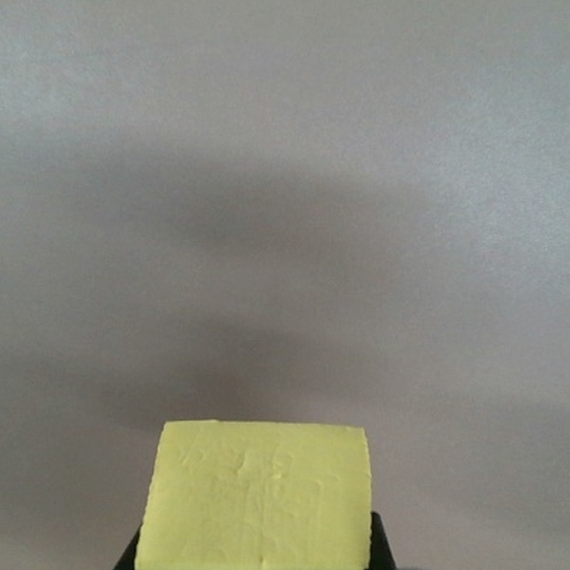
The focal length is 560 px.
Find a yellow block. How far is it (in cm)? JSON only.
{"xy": [253, 553], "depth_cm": 12.2}
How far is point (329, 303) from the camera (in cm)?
30.5
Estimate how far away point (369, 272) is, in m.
0.297
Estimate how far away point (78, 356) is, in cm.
33.7
